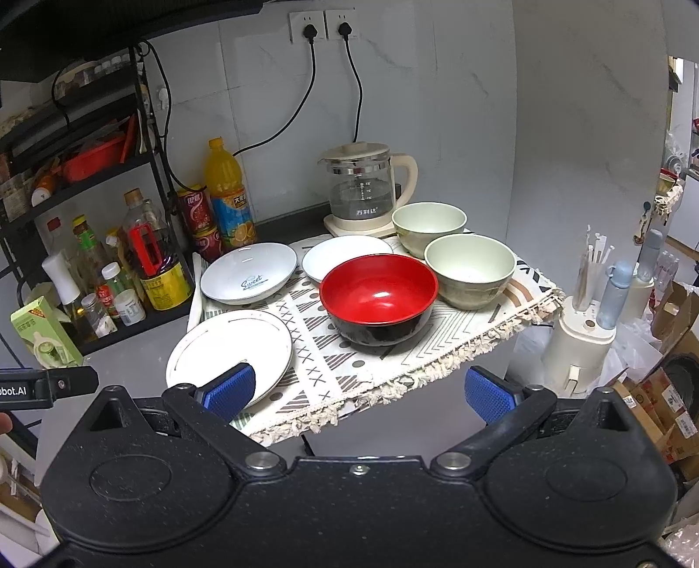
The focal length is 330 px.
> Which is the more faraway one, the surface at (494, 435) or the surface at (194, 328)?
the surface at (194, 328)
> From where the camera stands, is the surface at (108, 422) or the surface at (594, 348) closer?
the surface at (108, 422)
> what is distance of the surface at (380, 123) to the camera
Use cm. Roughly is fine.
78 cm
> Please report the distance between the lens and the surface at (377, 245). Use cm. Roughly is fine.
65 cm
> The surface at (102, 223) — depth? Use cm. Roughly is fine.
55 cm
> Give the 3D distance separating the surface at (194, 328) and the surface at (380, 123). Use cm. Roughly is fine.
67 cm
